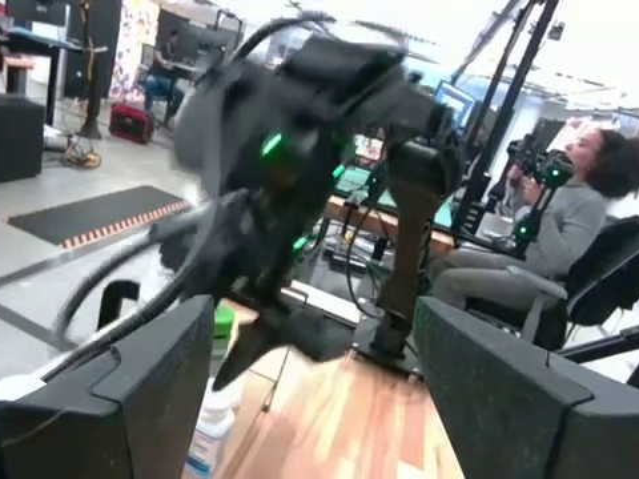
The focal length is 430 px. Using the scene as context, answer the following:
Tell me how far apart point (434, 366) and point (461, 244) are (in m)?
1.736

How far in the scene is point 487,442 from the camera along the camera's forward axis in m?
0.079

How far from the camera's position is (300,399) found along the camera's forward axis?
23.95 inches

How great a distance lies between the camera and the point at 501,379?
2.95 inches

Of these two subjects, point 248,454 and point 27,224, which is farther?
point 27,224

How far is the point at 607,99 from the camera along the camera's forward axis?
174.78 inches

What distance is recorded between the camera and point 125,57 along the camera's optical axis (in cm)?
477.1

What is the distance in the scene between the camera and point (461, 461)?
0.287 ft

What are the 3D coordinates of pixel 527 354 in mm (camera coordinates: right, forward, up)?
(36, 77, -20)

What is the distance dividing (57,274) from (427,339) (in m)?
2.459

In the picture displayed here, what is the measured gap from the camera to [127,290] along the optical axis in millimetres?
656

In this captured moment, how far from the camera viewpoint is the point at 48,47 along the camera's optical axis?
3.438 meters

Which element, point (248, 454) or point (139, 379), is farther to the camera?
point (248, 454)

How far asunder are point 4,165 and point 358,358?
322.2 centimetres

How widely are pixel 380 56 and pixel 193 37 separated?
5.236 meters

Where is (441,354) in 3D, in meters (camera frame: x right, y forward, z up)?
(0.026, 0.094, -0.025)

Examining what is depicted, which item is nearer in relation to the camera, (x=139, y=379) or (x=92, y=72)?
(x=139, y=379)
